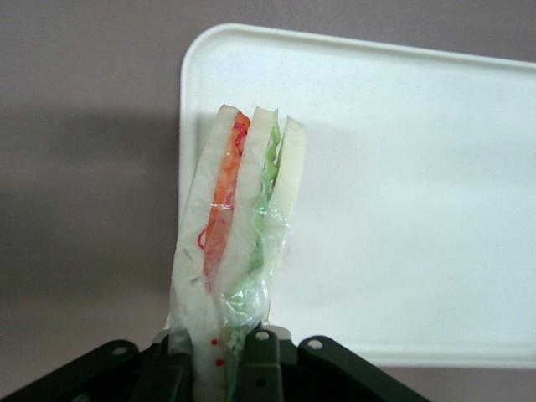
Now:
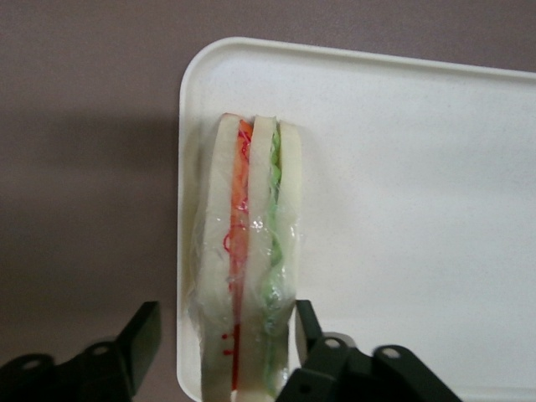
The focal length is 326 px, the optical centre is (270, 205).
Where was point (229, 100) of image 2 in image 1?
[224, 81]
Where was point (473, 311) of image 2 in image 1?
[442, 272]
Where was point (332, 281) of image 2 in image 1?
[318, 246]
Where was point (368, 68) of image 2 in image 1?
[348, 52]
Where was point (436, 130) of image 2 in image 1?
[408, 108]
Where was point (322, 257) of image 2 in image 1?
[308, 223]
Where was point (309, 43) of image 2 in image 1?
[295, 29]
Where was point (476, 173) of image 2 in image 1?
[443, 147]
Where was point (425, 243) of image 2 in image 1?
[399, 210]
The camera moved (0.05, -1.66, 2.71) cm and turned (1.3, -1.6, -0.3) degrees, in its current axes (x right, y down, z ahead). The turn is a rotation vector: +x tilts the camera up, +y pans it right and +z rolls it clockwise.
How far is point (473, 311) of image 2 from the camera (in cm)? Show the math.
Same point in image 1: (442, 272)
Lens distortion: small
With the camera's turn undone = (442, 272) rotated by (-1.3, 1.6, 0.3) degrees = (454, 282)
Disparity in y = 282 - 311 = -29 px
Pixels from centre = 282 - 205 = 77 px
Depth = (focal length * move down - pixels from centre * move ahead) / disparity = (326 * (-1.66) - 77 * 2.71) / (-29) = (-541.16 - 208.67) / (-29) = -749.83 / (-29) = 25.9 cm
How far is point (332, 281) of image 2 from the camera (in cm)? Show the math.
Same point in image 1: (318, 246)
Lens distortion: small
With the camera's turn undone = (318, 246) rotated by (-1.3, 1.6, 0.3) degrees = (327, 254)
Disparity in y = 254 - 281 = -27 px
Pixels from centre = 254 - 205 = 49 px
Depth = (focal length * move down - pixels from centre * move ahead) / disparity = (326 * (-1.66) - 49 * 2.71) / (-27) = (-541.16 - 132.79) / (-27) = -673.95 / (-27) = 25.0 cm
